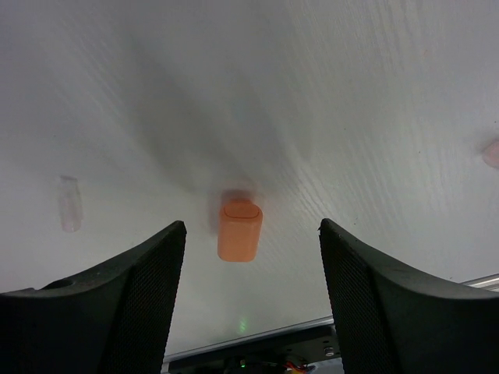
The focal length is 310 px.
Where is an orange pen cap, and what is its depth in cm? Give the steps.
Location: (239, 231)
Edge pixels: (219, 229), (259, 231)
Apparent span = sqrt((259 - 219)^2 + (231 - 229)^2) = 40 px
True span: about 2.2 cm
Depth = focal length * true span / apparent span = 310 * 2.2 / 40 = 17.1 cm
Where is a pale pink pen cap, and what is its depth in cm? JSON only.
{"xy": [69, 205], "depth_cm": 17.1}
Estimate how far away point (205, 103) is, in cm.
13.1
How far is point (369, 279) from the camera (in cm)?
8.3
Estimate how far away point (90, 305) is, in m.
0.064
